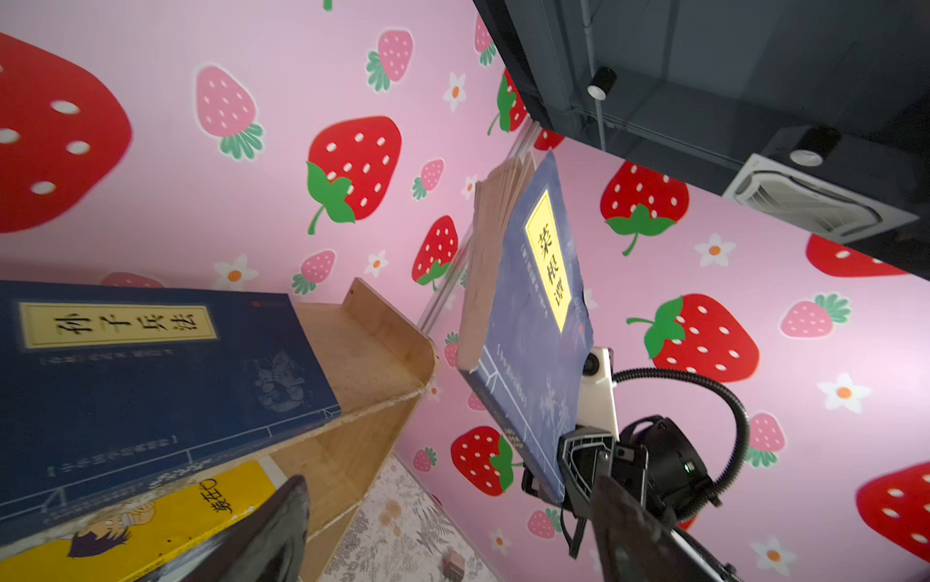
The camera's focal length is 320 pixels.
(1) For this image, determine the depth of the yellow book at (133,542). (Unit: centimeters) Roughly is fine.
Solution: 28 cm
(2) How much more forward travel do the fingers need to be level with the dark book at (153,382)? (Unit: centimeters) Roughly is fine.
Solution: 10 cm
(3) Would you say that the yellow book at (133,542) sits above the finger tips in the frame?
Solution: no
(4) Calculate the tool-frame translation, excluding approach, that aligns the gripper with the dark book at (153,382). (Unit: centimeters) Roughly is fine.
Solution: left by 19 cm and down by 4 cm
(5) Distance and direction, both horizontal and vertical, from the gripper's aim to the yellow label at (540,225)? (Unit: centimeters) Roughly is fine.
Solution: right by 5 cm and up by 5 cm
